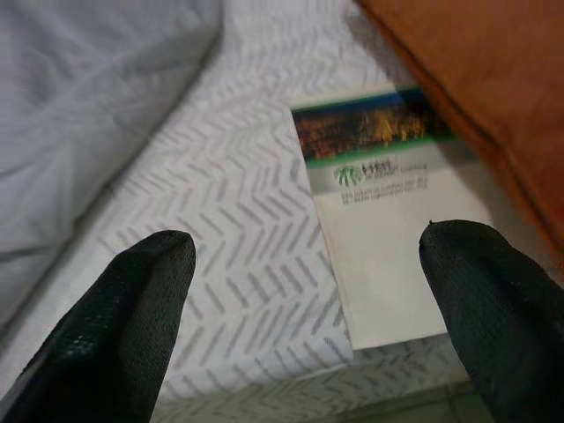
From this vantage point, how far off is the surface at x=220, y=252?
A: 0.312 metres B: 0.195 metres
A
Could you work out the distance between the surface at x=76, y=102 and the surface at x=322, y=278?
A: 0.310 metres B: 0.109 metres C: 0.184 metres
A
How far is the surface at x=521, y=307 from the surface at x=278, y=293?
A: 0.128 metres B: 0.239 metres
B
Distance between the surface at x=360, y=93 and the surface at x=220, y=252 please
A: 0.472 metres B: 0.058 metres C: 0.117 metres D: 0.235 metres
D
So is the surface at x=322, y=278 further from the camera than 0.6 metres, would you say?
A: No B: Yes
A
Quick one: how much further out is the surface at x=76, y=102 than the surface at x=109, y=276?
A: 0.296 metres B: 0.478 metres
A
